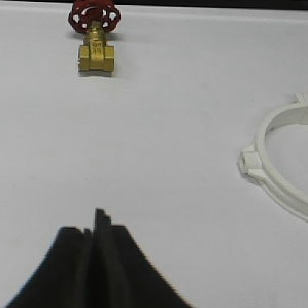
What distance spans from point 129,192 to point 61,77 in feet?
0.485

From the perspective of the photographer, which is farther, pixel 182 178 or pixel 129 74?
pixel 129 74

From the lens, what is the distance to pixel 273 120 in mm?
460

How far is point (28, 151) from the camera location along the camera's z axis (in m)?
0.410

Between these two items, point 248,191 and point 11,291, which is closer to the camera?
point 11,291

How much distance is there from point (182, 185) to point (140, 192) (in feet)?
0.119

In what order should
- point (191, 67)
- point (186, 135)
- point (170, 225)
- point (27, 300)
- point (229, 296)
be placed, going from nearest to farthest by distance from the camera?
1. point (27, 300)
2. point (229, 296)
3. point (170, 225)
4. point (186, 135)
5. point (191, 67)

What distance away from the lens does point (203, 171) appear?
426 mm

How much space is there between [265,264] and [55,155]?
180mm

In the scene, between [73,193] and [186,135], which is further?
[186,135]

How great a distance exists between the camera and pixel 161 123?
456 millimetres

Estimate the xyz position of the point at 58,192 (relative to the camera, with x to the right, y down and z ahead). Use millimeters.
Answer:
(-74, 31, 387)

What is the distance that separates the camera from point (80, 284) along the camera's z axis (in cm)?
9.3

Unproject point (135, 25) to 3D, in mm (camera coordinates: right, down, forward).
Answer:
(-20, -141, 551)

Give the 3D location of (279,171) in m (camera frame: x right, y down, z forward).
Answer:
(0.104, 0.014, 0.440)

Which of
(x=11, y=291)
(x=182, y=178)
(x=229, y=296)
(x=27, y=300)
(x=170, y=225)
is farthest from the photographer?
(x=182, y=178)

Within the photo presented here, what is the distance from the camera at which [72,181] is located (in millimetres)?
396

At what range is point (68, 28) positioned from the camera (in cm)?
53.1

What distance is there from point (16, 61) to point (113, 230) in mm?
398

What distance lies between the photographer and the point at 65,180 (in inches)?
15.57

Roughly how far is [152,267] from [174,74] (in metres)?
0.416

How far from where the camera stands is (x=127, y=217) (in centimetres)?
38.2

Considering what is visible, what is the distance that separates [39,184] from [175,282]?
0.127 metres
